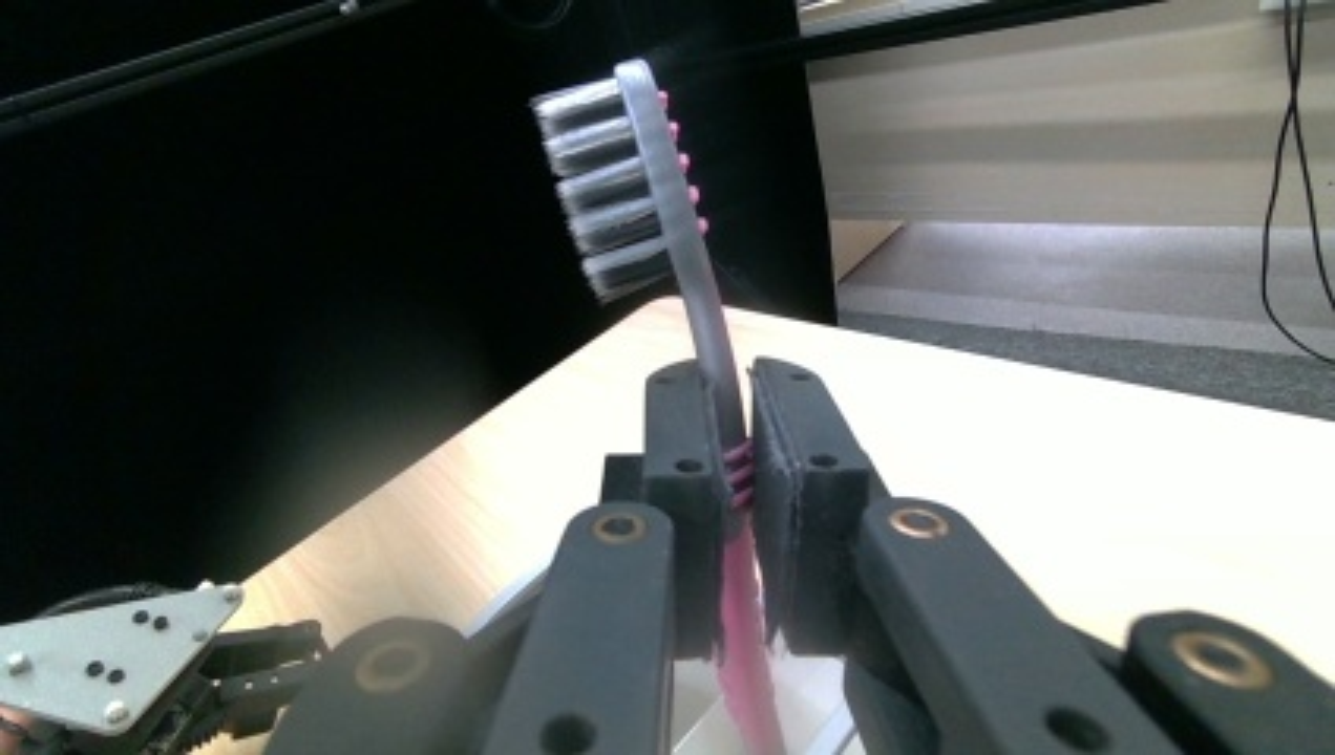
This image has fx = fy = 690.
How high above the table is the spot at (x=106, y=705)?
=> 0.122 m
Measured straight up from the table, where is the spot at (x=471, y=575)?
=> 0.000 m
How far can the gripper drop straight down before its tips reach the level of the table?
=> 0.200 m
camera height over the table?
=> 0.264 m
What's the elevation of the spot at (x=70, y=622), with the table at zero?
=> 0.142 m
